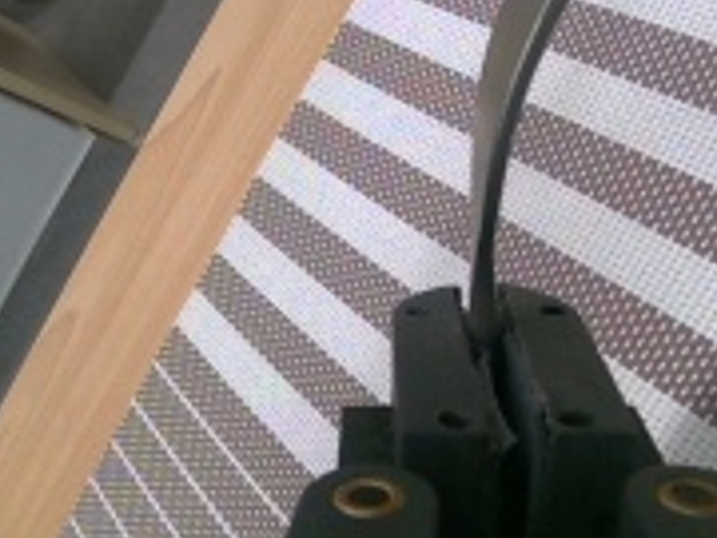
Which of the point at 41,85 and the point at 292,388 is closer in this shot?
the point at 292,388

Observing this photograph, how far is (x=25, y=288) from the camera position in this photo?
139.3cm

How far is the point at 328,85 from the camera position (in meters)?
0.219

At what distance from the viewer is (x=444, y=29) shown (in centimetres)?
19.8

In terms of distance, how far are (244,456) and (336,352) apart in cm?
3.4

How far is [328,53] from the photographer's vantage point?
0.223 metres

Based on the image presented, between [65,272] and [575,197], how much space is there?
53.50 inches

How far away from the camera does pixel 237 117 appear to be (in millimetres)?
240

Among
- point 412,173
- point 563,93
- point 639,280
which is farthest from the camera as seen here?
point 412,173

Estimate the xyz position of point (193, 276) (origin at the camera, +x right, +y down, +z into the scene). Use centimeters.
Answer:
(-4.4, 0.2, 23.3)

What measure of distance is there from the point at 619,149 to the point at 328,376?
0.078 metres

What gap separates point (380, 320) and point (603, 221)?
53 mm

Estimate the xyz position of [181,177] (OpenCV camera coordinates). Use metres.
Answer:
(-0.050, -0.026, 0.249)

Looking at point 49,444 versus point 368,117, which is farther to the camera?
point 49,444

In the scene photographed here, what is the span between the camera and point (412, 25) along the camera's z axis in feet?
0.673

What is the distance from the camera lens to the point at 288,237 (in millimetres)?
213

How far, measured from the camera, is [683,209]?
14.8 cm

